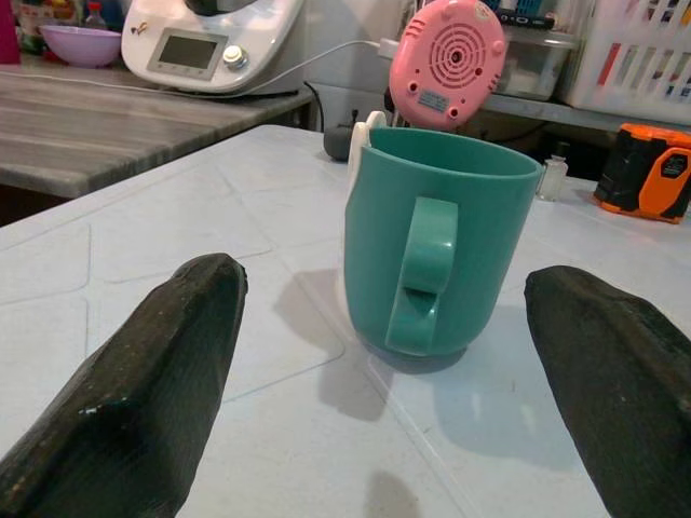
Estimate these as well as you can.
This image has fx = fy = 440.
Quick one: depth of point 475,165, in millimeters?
Depth: 223 mm.

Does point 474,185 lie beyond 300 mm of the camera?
no

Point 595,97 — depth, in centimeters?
54.5 cm.

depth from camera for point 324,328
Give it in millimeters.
Its depth is about 224 mm.

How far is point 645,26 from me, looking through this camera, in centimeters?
Around 49.9 cm.

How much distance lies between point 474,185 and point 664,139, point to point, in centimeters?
Roughly 39.2 cm in a straight line.

